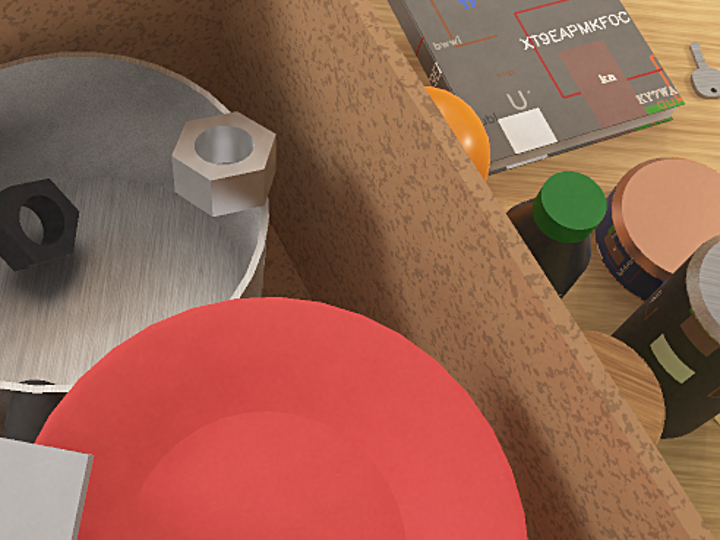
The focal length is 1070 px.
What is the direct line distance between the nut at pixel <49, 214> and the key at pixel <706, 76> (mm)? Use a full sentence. From the nut at pixel <49, 214> to the key at pixel <706, 76> it is 428 millimetres.
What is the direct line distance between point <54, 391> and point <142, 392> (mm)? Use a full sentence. From point <54, 391> to point <142, 392> it is 45 millimetres.
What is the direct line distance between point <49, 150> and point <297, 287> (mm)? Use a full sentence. From point <49, 150> to point <297, 287> it is 154 millimetres.
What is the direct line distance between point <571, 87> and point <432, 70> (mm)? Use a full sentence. From point <571, 87> to point <432, 70> it is 85 millimetres.
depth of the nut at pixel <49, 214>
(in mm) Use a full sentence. As far as I can tell, the nut at pixel <49, 214> is 521 millimetres from the camera.
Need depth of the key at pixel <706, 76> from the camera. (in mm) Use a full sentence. Looking through the camera, the key at pixel <706, 76> is about 703 millimetres away.
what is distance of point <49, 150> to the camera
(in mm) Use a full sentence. The z-distance from the camera to point <49, 150> is 528 millimetres.
